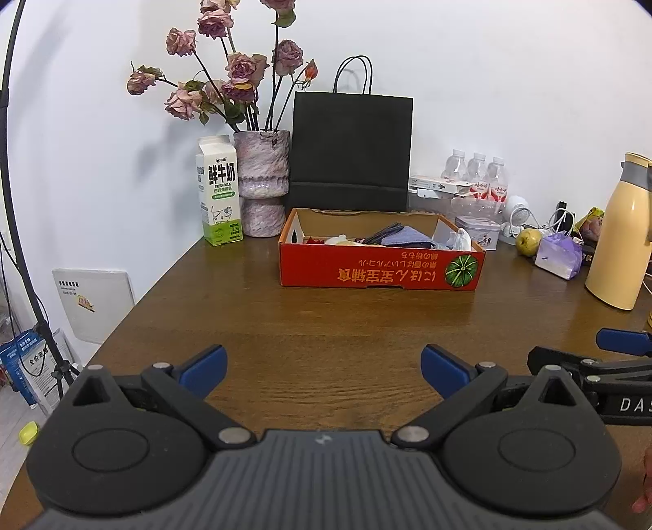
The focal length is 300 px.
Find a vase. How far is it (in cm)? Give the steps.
Location: (263, 186)
Edges: (238, 183), (288, 183)
Span in the image = 288 - 238 = 50 px
Physical span ≈ 10.7 cm
Depth = focal length · physical span / span in the image = 300 · 10.7 / 50 = 64.2 cm
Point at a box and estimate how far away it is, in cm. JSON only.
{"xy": [378, 273], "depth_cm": 45.2}
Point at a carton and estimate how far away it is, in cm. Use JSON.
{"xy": [217, 191], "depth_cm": 58.2}
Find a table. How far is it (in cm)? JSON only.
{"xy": [326, 326], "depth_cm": 37.7}
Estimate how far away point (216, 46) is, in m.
0.575
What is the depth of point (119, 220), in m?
0.766
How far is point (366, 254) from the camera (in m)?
0.437
